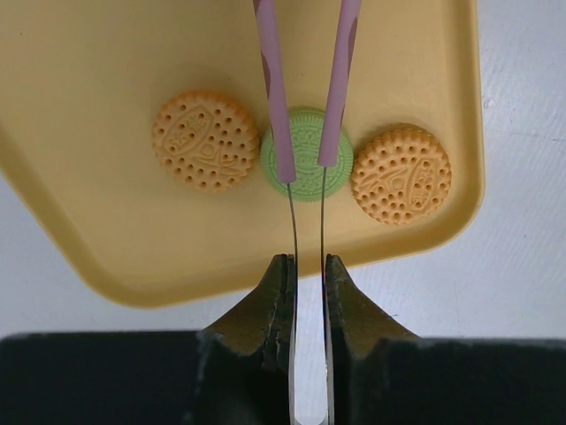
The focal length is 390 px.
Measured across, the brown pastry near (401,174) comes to 4.7 cm.
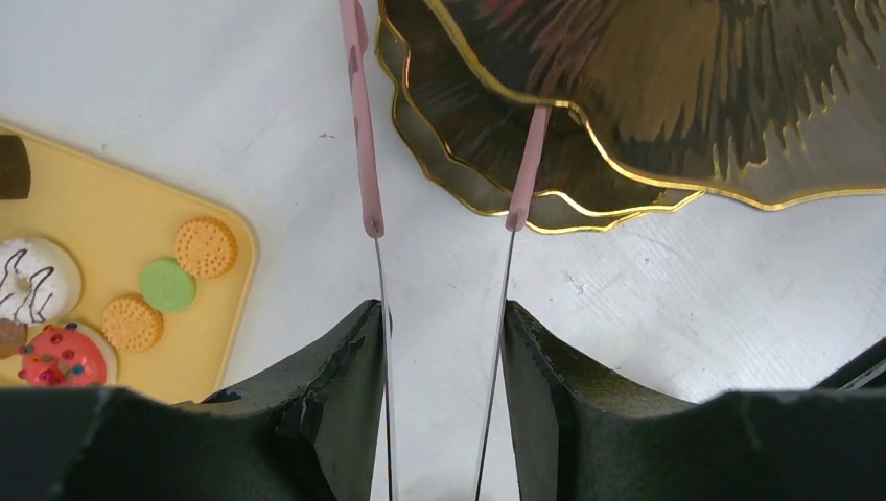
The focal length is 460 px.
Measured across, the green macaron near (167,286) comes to 4.5 cm.
